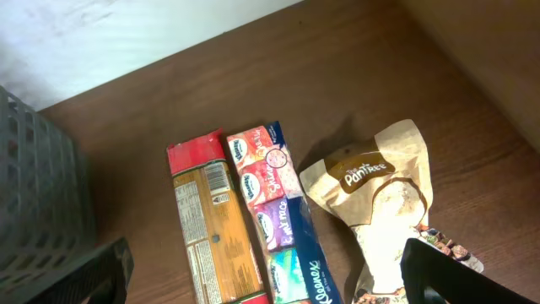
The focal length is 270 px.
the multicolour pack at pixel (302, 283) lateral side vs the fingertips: right
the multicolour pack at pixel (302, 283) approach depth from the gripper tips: 13 cm
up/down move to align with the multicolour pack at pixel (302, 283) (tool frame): 17 cm down
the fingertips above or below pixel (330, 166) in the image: below
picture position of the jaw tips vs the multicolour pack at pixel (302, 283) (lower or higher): higher
